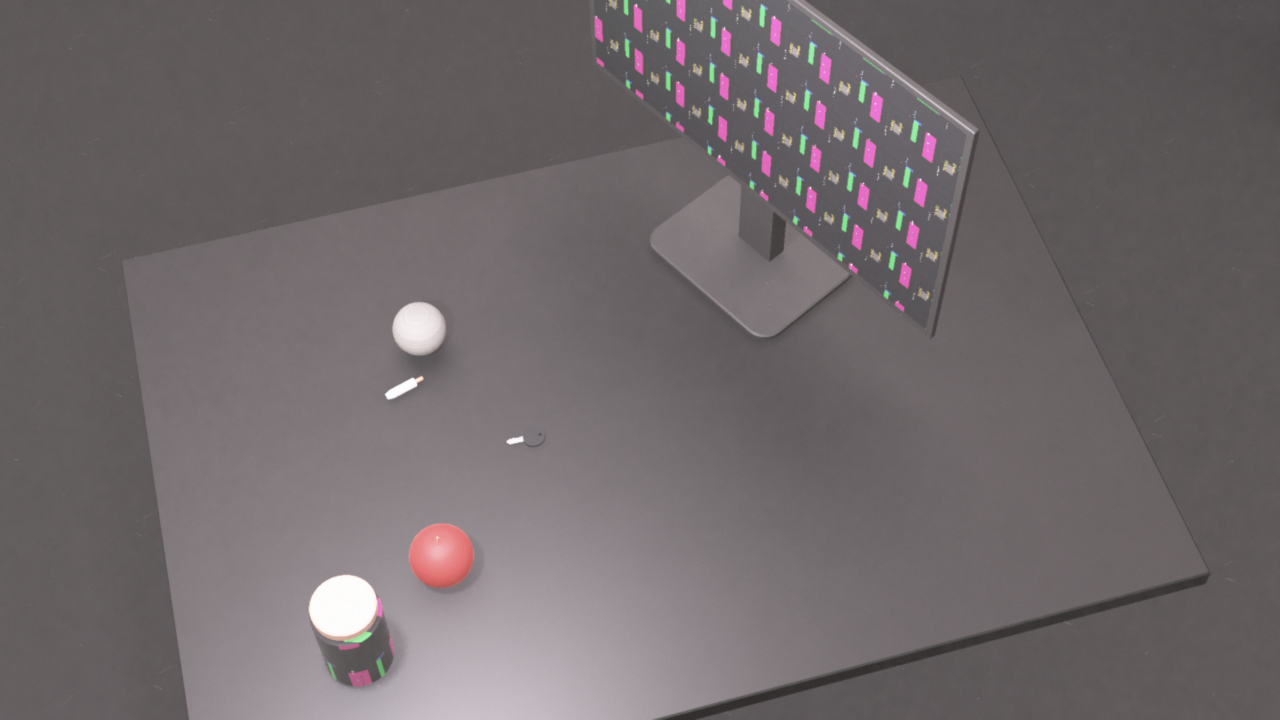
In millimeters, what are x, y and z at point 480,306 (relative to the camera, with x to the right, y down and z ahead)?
(-197, -66, 2232)

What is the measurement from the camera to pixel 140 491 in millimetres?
3111

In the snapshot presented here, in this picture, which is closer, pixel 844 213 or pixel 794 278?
pixel 844 213

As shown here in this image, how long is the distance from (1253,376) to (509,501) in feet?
5.522

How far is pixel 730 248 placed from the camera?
226.3 centimetres

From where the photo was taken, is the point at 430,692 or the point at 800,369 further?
the point at 800,369

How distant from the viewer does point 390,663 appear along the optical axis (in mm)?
1960

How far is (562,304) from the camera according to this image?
2.232m

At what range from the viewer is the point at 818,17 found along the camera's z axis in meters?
1.834

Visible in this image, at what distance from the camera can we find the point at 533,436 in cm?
212.4

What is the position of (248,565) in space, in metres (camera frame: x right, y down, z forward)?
(-0.441, 0.232, 2.039)

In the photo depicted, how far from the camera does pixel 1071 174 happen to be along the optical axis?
347.0 cm

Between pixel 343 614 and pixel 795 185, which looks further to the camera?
pixel 795 185

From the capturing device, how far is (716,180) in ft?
7.666

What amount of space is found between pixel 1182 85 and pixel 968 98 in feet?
4.457

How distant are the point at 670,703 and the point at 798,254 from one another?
2.015ft

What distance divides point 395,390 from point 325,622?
1.240ft

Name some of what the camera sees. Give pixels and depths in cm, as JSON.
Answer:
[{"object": "monitor", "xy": [793, 157], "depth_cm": 203.4}, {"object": "jar", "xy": [351, 630], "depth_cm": 185.2}]
